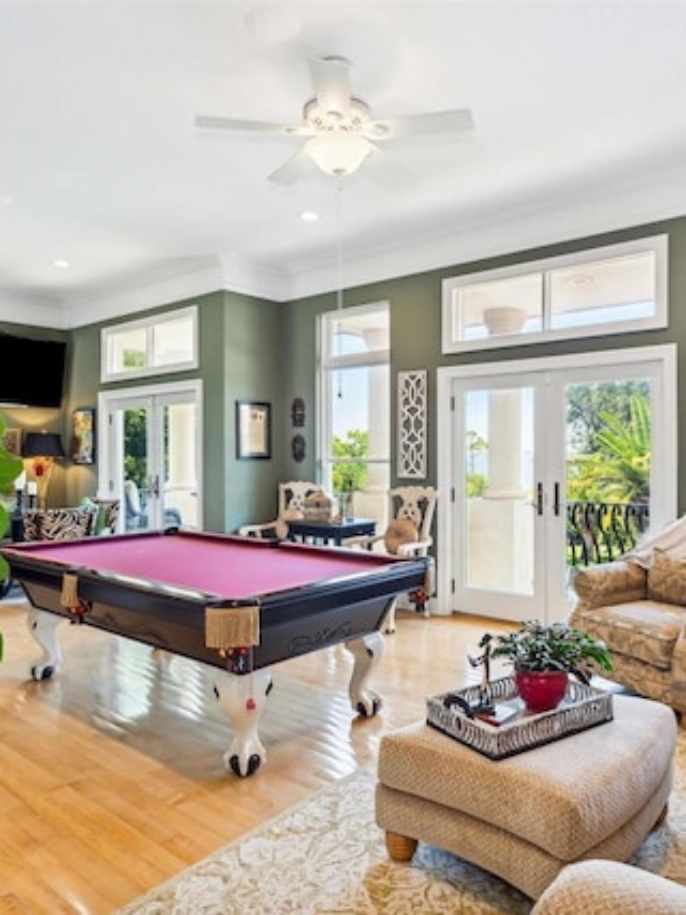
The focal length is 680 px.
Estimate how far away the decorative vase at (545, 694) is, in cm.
208.2
